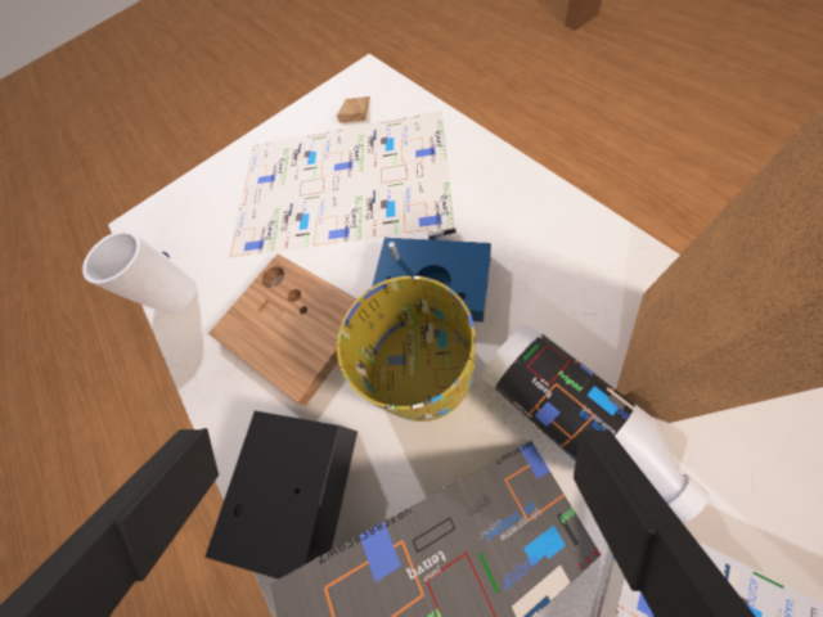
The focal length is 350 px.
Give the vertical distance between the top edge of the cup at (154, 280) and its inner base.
Approx. 8.6 centimeters
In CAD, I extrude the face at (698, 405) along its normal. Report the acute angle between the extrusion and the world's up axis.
Approx. 90 deg
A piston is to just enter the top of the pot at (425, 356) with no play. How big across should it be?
Approx. 10.3 centimeters
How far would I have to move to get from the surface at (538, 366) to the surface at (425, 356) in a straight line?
Approx. 11.9 centimeters
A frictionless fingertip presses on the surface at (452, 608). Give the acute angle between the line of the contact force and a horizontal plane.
Approx. 60 deg
